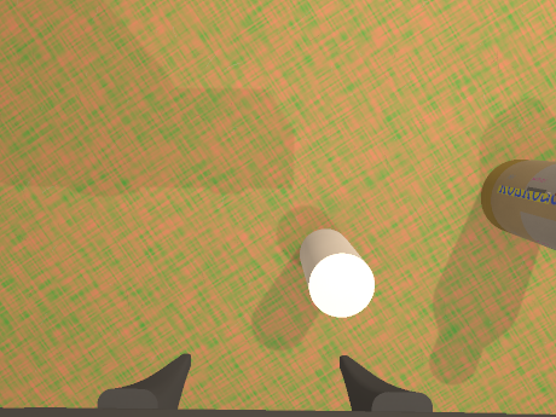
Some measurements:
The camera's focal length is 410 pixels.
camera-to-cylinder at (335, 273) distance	26 cm
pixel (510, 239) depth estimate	34 cm
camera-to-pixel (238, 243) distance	33 cm
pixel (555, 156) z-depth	33 cm
